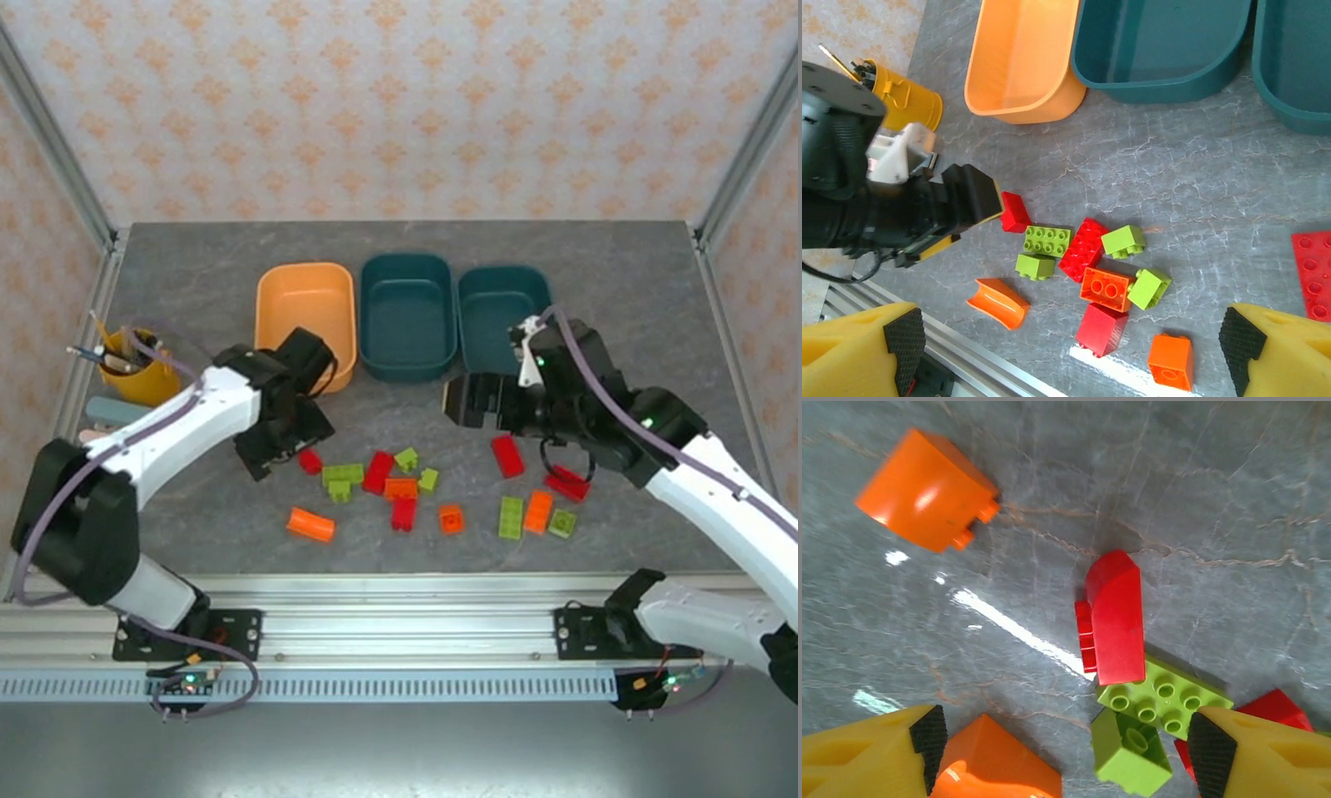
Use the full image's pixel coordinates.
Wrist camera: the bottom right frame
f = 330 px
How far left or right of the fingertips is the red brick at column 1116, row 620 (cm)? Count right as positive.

+1.8

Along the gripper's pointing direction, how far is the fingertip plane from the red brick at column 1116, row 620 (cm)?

3.7

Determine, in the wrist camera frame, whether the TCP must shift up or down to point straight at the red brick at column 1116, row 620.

up

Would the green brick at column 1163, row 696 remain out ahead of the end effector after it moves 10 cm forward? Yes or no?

No.

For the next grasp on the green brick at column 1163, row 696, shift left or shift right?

right

